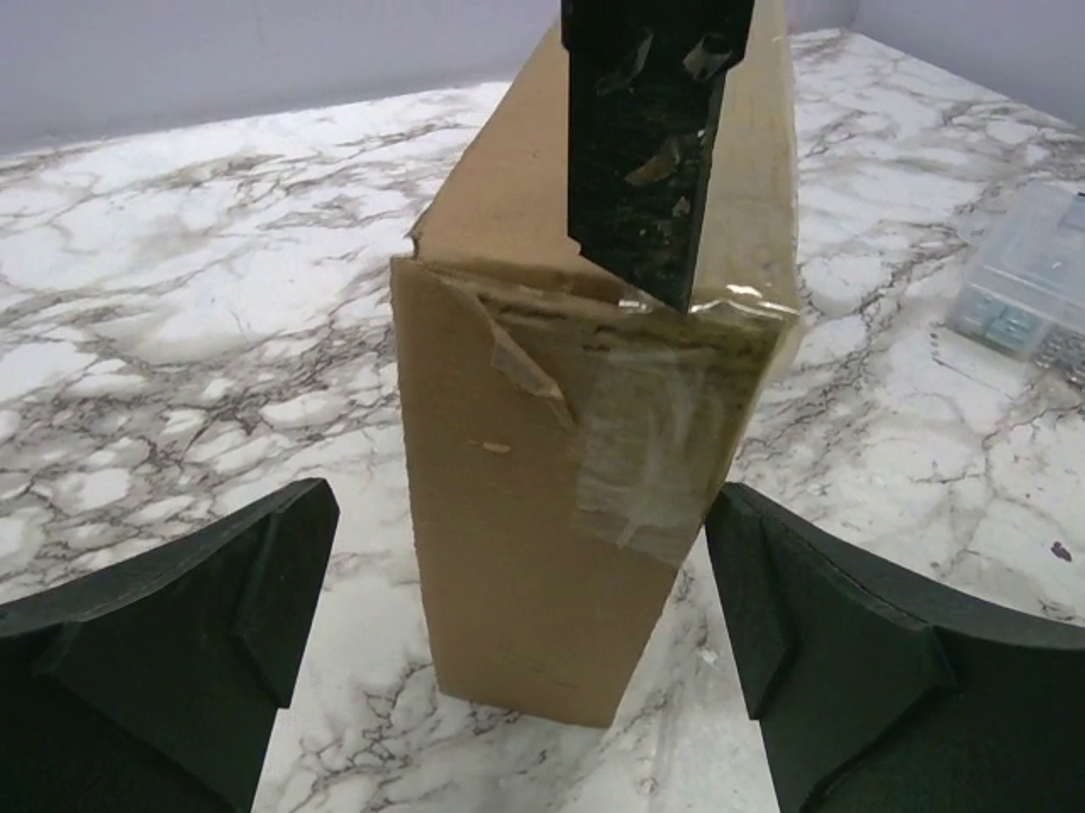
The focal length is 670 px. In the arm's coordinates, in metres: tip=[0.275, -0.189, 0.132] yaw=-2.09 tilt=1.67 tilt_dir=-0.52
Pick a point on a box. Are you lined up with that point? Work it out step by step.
Box: at (578, 414)
Where the gripper would land if lowered straight down: (518, 498)
Gap right in the image ≈ 0.010 m
Gap up in the image ≈ -0.011 m (as if seen from straight overhead; perspective puts the point's pixel above the landing spot)
Image right, in the arm's axes = (cos(yaw), sin(yaw)) = (cos(-2.09), sin(-2.09)) = (-0.496, -0.868)
Image up, in the arm's axes = (-sin(yaw), cos(yaw)) = (0.868, -0.496)
Move = gap right × image right + gap up × image up = 0.010 × (-0.496, -0.868) + (-0.011) × (0.868, -0.496) = (-0.015, -0.003) m
Target = tip + move = (0.275, -0.189) + (-0.015, -0.003) = (0.260, -0.192) m
Length of the move = √((-0.015)² + (-0.003)²) = 0.015 m
Lined up (within 0.02 m)? 0.015 < 0.02, so yes
